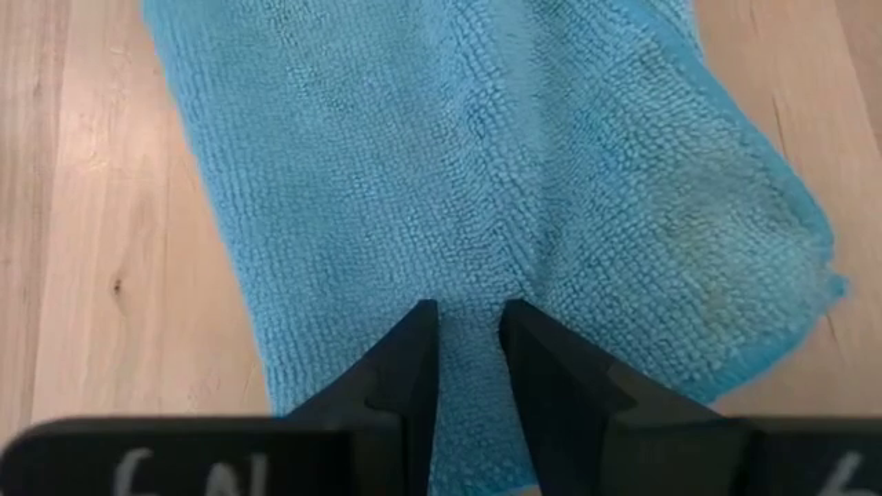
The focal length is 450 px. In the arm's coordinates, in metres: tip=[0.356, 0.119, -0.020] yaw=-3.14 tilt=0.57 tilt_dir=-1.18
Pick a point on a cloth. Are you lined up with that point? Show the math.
Cloth: at (469, 164)
Going straight down, the gripper lands at: (483, 322)
Gap right in the image ≈ -0.001 m
Gap up in the image ≈ 0.037 m
Image right, in the arm's axes = (cos(yaw), sin(yaw)) = (cos(-3.14), sin(-3.14)) = (-1.000, -0.002)
Image up, in the arm's axes = (-sin(yaw), cos(yaw)) = (0.002, -1.000)
Move = gap right · image right + gap up · image up = -0.001 · (-1.000, -0.002) + 0.037 · (0.002, -1.000) = (0.001, -0.037) m
Target = tip + move = (0.356, 0.119) + (0.001, -0.037) = (0.357, 0.082) m
Length of the move = √(0.001² + (-0.037)²) = 0.037 m
Lined up (within 0.02 m)? 0.037 ≥ 0.02, so no
